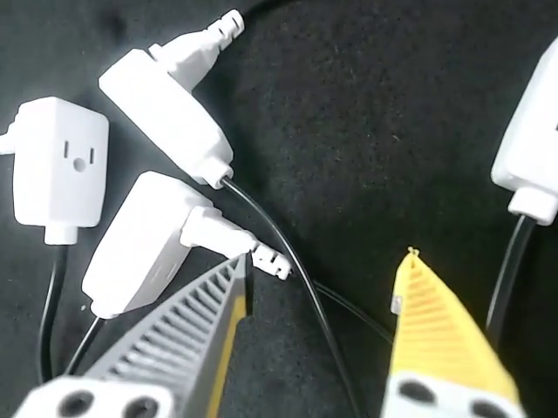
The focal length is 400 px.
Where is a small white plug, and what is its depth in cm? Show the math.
Location: (57, 138)
Opposite edges: (54, 97), (54, 244)
Apparent span = 244 - 97 = 147 px
True span ~ 5.6 cm
Depth = focal length * true span / apparent span = 400 * 5.6 / 147 = 15.2 cm
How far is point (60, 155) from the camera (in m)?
0.152
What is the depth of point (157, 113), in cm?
13.9
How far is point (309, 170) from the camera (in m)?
0.146
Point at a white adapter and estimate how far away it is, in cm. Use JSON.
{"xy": [526, 165], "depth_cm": 11.3}
